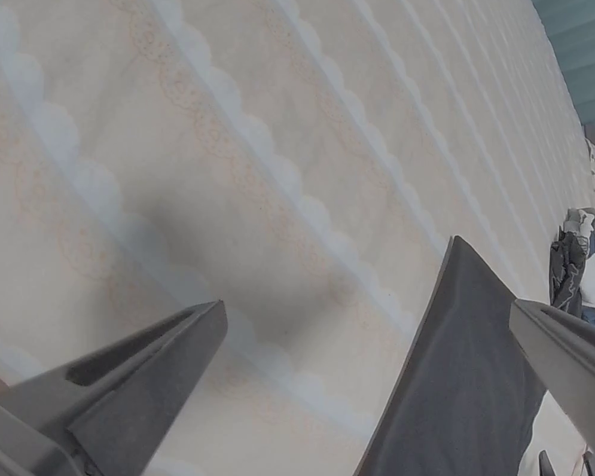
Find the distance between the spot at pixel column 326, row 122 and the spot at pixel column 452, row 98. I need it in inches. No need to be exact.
around 7 inches
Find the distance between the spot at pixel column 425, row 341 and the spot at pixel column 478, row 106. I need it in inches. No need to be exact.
around 11 inches
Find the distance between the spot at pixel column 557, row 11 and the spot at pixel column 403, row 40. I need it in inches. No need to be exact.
around 58 inches
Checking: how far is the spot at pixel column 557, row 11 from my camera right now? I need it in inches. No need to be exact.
around 32 inches
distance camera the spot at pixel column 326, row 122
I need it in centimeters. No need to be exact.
around 18 centimeters
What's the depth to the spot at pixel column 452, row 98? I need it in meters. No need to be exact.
around 0.27 meters
